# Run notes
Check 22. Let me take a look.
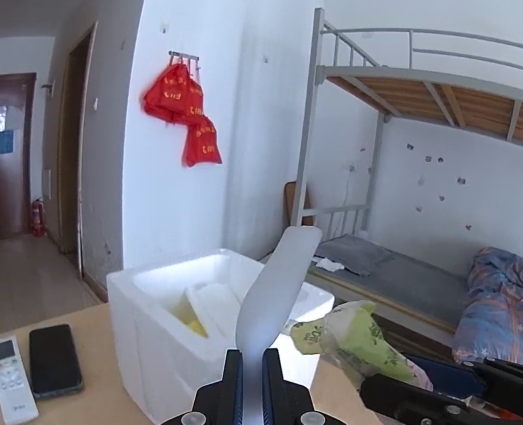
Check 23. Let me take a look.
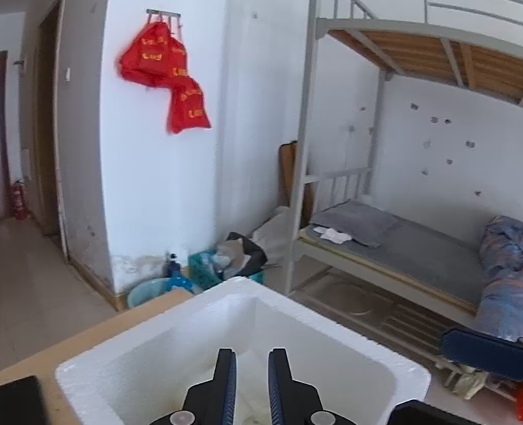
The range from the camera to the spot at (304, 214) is 2.3 meters.
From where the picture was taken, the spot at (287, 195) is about 2.4 meters away.
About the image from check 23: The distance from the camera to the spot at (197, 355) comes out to 0.2 meters.
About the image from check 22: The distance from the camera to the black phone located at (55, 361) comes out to 0.3 meters.
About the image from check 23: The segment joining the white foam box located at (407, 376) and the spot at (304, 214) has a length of 2.1 meters.
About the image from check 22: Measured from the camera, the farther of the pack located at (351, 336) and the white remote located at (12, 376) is the white remote.
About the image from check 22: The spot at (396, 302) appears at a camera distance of 1.3 meters.
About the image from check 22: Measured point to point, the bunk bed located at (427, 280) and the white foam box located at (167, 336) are 1.8 meters apart.
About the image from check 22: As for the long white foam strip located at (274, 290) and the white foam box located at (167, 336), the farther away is the white foam box.
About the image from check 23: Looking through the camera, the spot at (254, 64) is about 1.9 meters away.
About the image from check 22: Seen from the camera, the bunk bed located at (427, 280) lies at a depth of 1.7 meters.
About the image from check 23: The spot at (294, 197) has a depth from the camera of 1.5 meters.
